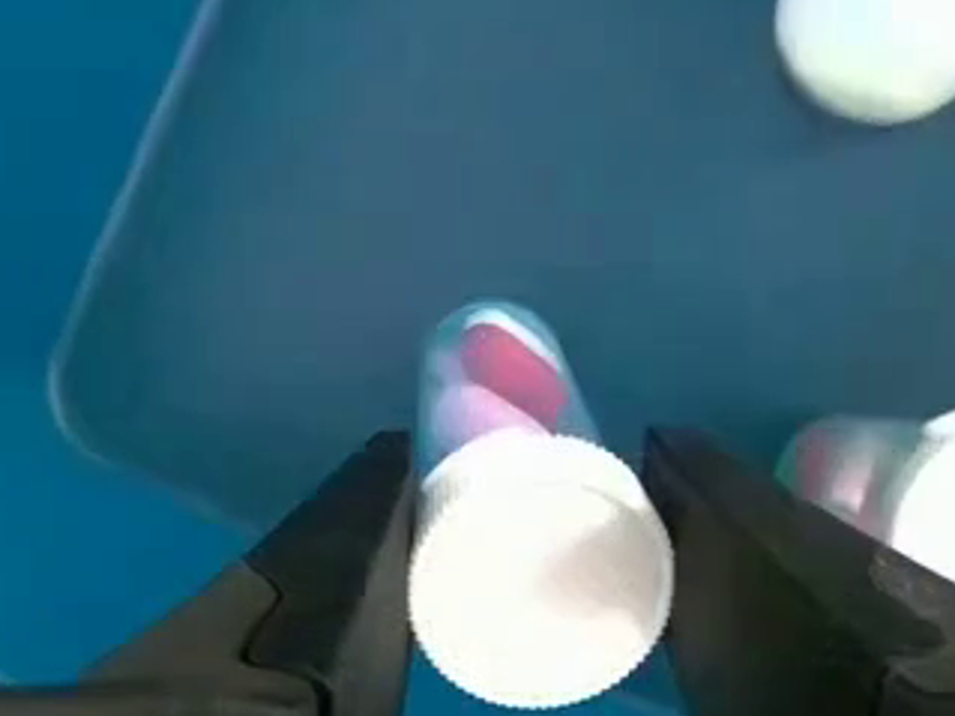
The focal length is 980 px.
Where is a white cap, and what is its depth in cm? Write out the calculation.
Pixel: (543, 555)
Edges: (521, 708), (563, 439)
Apparent size = √((563 − 521)² + (708 − 439)²) = 272 px
True size ≈ 2.6 cm
Distance = focal length × true size / apparent size = 980 × 2.6 / 272 = 9.4 cm
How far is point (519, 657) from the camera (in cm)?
9.0
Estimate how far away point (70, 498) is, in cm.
14.3
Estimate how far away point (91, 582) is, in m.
0.123
